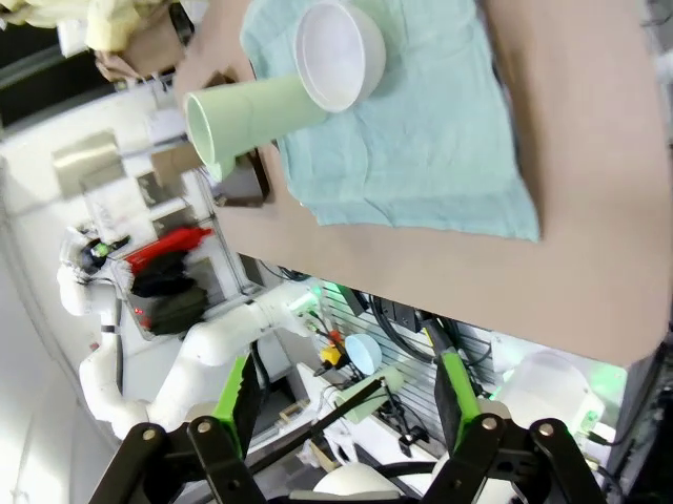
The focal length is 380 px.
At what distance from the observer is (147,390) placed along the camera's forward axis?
409.6 centimetres

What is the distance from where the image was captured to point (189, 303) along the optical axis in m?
4.13

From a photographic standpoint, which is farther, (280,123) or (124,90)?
(124,90)

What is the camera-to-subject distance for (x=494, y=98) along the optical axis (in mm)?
260

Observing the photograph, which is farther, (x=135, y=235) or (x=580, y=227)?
(x=135, y=235)

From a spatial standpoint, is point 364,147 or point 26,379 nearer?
point 364,147

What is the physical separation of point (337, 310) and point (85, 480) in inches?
113.59

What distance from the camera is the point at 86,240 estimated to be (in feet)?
2.94

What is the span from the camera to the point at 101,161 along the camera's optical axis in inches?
133.94

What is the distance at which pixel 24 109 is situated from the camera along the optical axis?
9.111 feet

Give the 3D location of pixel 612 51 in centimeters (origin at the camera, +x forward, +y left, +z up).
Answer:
(17.9, -18.0, 13.7)

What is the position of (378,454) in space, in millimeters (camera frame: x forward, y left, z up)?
(1107, -124, -617)

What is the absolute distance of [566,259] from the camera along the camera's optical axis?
0.936 ft

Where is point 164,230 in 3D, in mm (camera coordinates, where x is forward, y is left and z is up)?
(3926, 1915, 319)

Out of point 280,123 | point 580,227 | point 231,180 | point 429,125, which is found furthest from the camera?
point 231,180

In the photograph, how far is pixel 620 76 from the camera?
7.21 inches

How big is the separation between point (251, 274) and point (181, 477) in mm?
4574

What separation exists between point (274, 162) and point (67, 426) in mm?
3394

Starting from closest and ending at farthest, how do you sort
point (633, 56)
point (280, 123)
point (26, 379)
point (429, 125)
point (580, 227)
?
point (633, 56) → point (580, 227) → point (429, 125) → point (280, 123) → point (26, 379)

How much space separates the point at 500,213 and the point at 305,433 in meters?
0.63

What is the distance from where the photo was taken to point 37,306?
3.12 m

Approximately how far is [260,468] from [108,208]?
3758mm

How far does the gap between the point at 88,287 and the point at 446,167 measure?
41.37 inches
